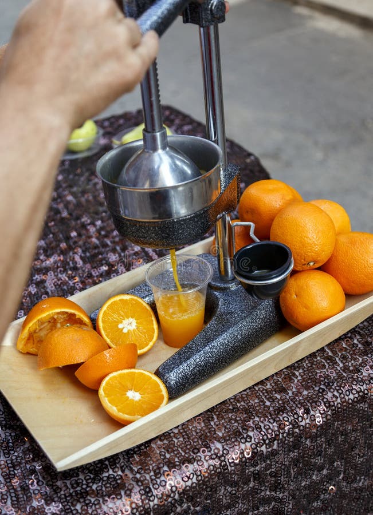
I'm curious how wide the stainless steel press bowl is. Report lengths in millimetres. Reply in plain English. The stainless steel press bowl is roughly 117mm across.
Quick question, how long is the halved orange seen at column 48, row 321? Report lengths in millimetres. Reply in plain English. Along its longest axis, the halved orange seen at column 48, row 321 measures 85mm.
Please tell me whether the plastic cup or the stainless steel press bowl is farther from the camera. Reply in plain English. In terms of distance to the camera, between the plastic cup and the stainless steel press bowl the larger belongs to the plastic cup.
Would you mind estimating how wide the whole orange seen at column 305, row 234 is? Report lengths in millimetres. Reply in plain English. The span of the whole orange seen at column 305, row 234 from edge to edge is 80mm.
